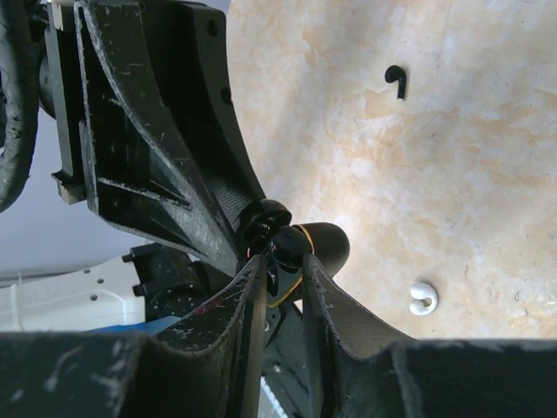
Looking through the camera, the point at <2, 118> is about 22cm away.
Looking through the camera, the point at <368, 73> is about 36cm away.
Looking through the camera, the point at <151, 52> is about 18cm away.
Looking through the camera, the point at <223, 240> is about 16cm away.
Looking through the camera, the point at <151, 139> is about 16cm away.
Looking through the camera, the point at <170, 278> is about 42cm away.
